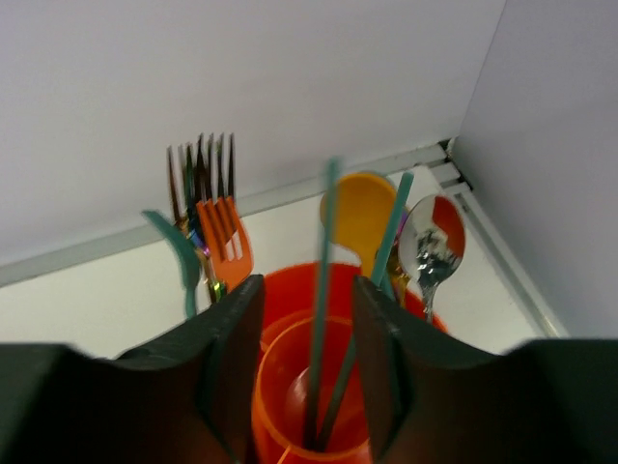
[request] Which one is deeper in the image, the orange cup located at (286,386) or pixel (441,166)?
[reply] Pixel (441,166).
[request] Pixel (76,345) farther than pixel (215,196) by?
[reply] 113 mm.
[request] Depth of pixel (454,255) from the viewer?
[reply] 190 mm.
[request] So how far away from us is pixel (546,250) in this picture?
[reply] 334 mm.
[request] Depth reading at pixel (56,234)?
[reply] 357 mm.
